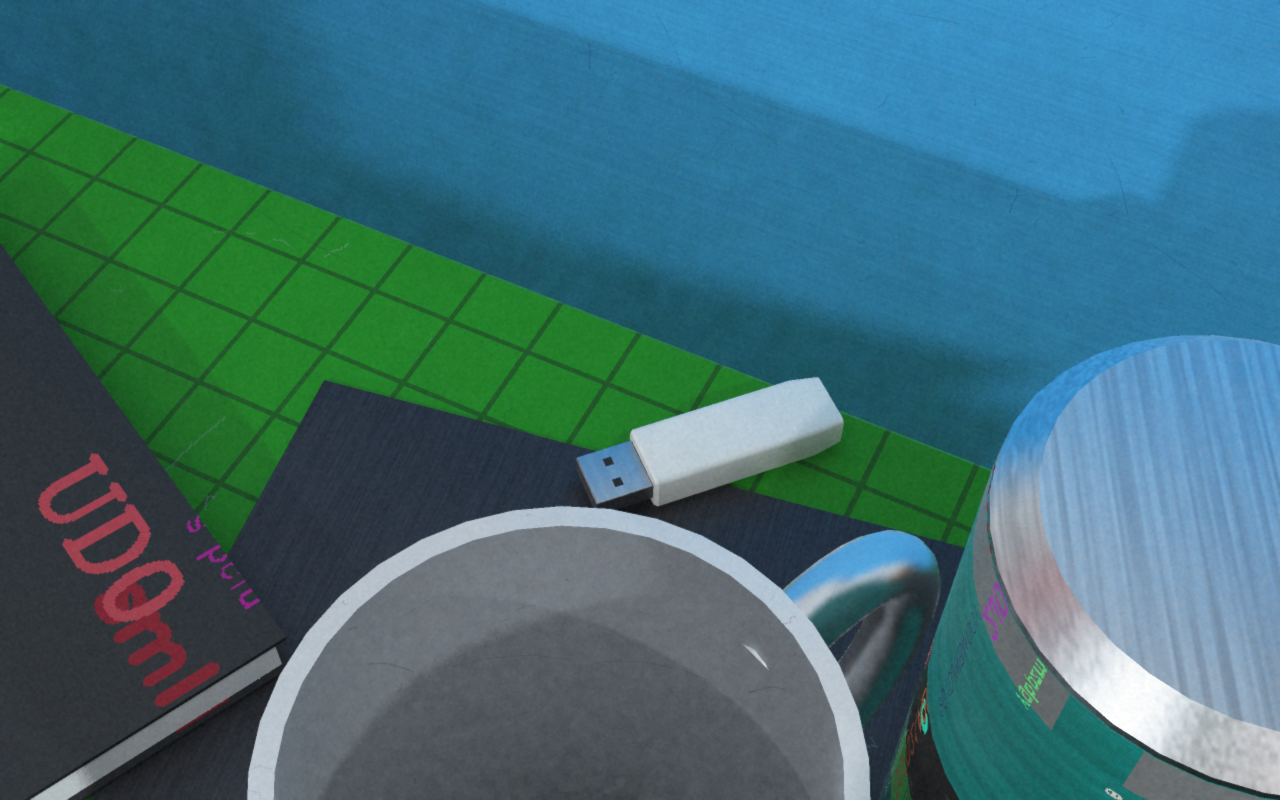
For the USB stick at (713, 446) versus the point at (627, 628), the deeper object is the USB stick at (713, 446).
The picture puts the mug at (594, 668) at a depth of 23 centimetres.
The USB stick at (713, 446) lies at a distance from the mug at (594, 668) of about 8 centimetres.
